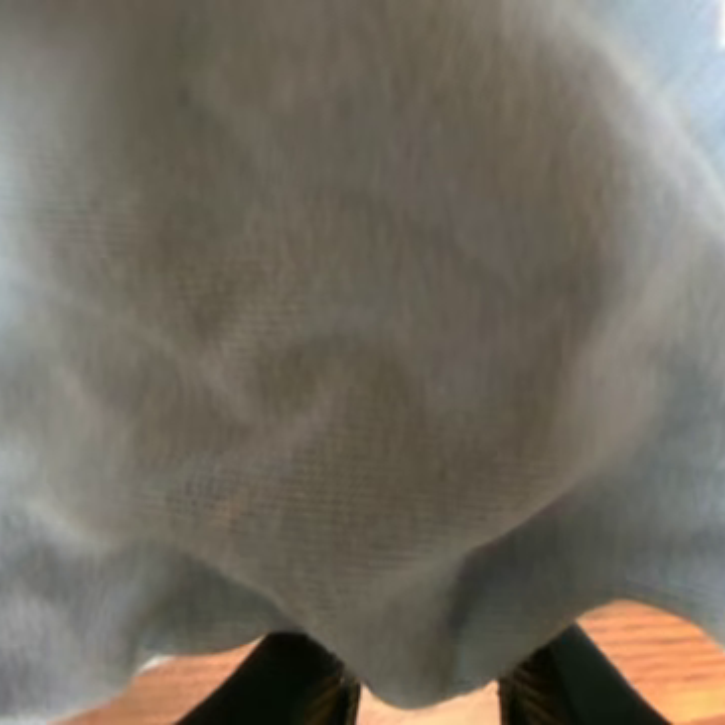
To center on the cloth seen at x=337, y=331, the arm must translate left.
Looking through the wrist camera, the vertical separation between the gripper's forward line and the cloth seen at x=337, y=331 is 40 millimetres up.
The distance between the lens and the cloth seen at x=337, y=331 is 80 millimetres.
